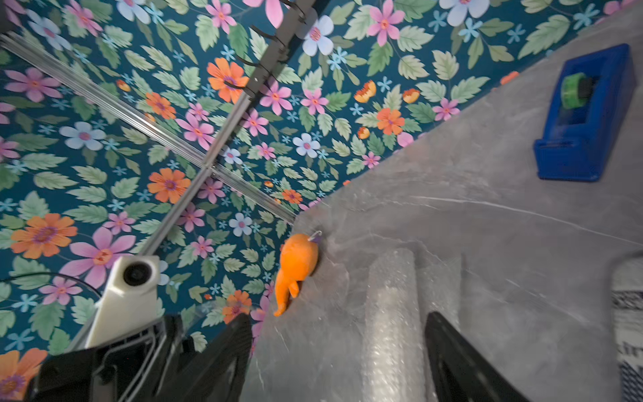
Q: What move, in inches along the camera axes (x right, y down, z forward), would bring the gripper's fingertips exactly to the green tape roll?
A: (11.9, -6.3, 7.4)
